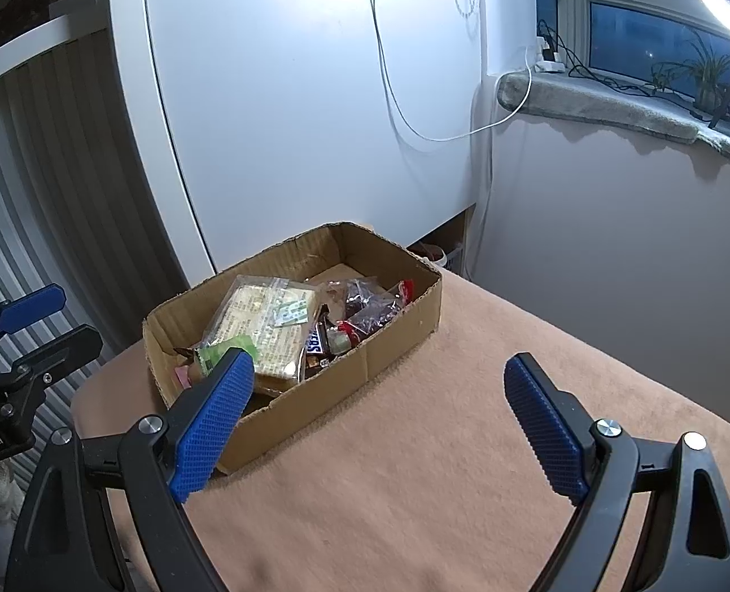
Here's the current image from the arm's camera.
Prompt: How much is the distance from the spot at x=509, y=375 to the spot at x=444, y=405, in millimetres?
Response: 189 millimetres

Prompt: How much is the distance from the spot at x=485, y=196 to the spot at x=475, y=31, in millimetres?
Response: 393 millimetres

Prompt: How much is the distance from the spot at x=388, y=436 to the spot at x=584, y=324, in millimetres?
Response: 685 millimetres

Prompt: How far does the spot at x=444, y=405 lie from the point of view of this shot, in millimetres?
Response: 281 millimetres

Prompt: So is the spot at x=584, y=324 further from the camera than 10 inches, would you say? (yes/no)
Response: Yes

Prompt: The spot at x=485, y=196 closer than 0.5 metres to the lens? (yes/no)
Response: No

